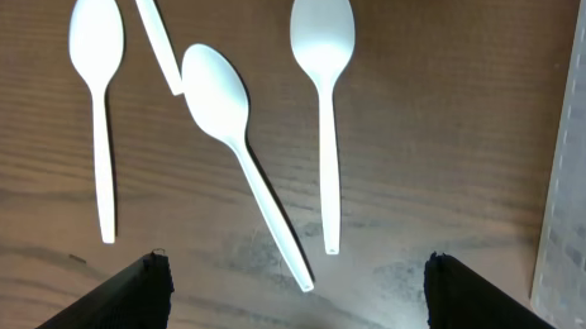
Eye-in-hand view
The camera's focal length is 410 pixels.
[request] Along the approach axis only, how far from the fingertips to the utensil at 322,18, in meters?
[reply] It's 0.173 m.
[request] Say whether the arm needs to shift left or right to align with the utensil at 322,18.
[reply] Right, no doubt.
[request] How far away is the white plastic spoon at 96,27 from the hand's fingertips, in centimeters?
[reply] Around 22.8 cm, I'd say.
